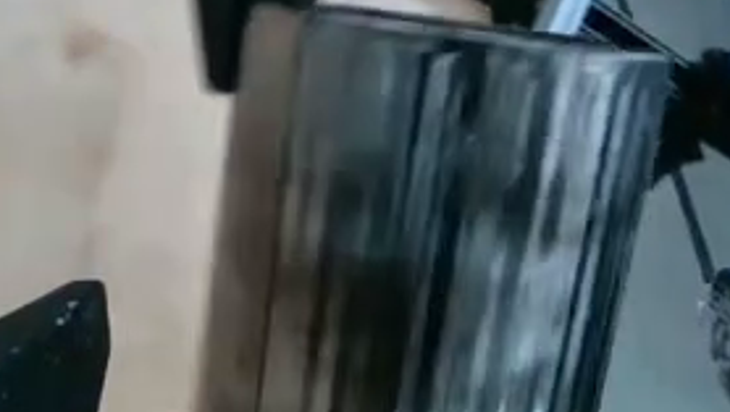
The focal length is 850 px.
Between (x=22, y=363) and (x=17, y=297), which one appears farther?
(x=17, y=297)

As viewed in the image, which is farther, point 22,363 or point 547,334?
point 547,334

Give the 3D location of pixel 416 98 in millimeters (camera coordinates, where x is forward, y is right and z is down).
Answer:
(113, 7, -14)

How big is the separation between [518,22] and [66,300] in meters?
0.56

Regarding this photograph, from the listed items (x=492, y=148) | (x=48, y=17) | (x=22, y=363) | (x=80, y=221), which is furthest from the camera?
(x=48, y=17)

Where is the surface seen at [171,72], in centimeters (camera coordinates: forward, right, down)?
(37.5, -8.7, -6.0)

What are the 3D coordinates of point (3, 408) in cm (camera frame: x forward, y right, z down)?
(8.0, -3.4, 1.9)

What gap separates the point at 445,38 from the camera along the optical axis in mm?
111

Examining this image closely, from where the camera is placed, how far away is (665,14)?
3421 mm

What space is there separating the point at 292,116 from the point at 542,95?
0.04 meters

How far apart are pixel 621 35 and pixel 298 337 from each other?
0.62m

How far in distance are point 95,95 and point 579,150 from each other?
26.4 centimetres

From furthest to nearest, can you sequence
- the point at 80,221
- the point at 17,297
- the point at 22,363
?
the point at 80,221
the point at 17,297
the point at 22,363

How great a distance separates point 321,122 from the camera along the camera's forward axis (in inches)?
4.71

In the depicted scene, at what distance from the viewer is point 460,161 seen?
0.12m

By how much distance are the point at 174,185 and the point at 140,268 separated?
0.147 feet

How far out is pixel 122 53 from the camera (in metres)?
0.36

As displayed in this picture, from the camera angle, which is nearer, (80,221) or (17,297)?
(17,297)

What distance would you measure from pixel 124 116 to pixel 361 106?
248 millimetres

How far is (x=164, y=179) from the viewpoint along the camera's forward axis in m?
0.34

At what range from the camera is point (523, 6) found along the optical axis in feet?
2.00

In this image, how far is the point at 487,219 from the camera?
11.8 centimetres

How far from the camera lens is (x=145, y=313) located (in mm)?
301
